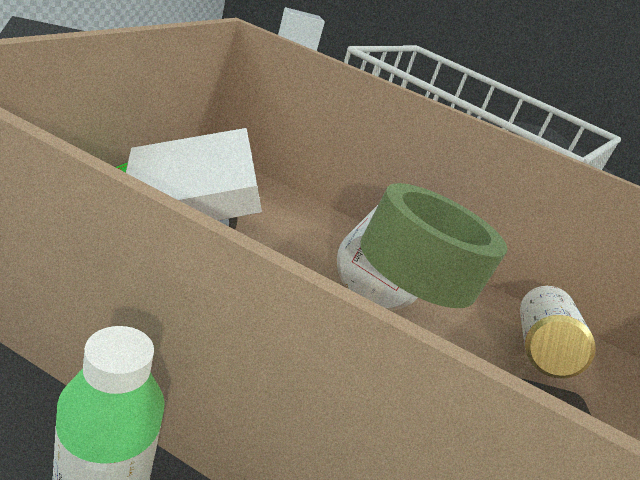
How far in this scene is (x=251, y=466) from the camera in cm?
32.9

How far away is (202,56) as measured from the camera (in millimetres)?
617

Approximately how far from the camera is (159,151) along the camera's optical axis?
48.8 cm

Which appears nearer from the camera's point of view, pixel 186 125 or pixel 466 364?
pixel 466 364

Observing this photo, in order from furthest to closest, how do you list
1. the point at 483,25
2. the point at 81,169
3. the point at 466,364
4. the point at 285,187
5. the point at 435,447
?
1. the point at 483,25
2. the point at 285,187
3. the point at 81,169
4. the point at 435,447
5. the point at 466,364

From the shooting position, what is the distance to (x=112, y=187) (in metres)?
0.290

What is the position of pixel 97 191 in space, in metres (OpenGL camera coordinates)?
(-0.117, 0.026, -0.295)

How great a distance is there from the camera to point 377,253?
16.48 inches

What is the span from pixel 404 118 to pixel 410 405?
1.350 ft

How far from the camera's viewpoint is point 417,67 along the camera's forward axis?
10.367ft

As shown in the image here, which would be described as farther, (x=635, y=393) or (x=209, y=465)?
(x=635, y=393)

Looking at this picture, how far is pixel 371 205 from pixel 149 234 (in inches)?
16.11

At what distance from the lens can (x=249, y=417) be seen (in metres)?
0.314

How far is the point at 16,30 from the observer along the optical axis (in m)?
0.903

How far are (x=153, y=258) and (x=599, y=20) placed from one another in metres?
2.859

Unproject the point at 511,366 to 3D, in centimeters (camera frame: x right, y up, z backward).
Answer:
(18.1, -12.0, -53.0)

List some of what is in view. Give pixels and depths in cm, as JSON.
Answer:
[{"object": "box", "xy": [202, 172], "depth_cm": 44.8}]

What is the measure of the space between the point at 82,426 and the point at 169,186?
0.724 ft
